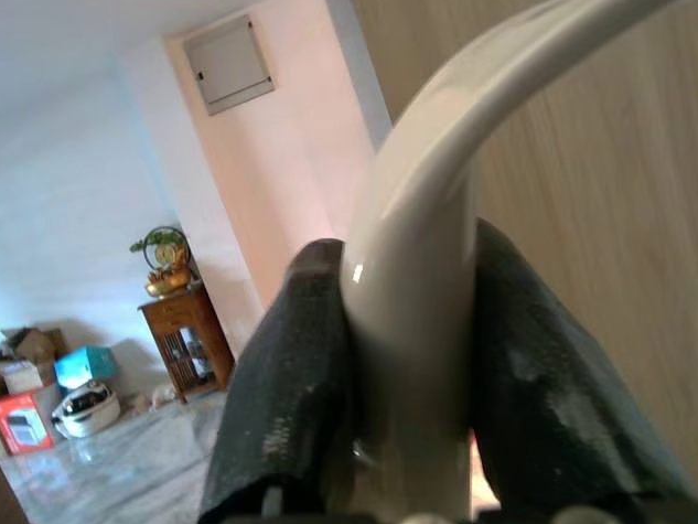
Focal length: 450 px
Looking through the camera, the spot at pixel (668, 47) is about 599 mm away.
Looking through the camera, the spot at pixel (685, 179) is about 629 mm away.
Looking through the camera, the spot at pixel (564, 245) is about 688 mm away.
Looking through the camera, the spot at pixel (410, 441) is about 71 mm away.
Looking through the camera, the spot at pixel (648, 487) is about 65 mm away.
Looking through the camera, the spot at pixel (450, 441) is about 72 mm away.
